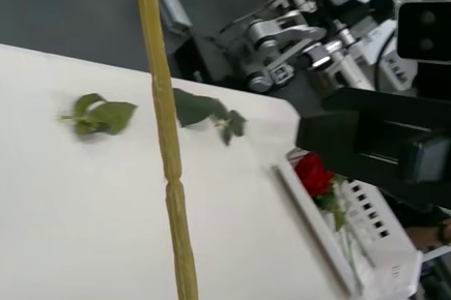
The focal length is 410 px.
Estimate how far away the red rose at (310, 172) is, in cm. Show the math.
Physical size ≈ 8.2 cm
Edge pixels: (300, 160), (327, 190)
Size in pixels = √((327 − 300)² + (190 − 160)²) = 40 px
Distance = focal length × physical size / size in pixels = 410 × 8.2 / 40 = 84.0 cm
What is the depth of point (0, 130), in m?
0.410
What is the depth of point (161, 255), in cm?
48.3
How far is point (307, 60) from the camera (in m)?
2.285
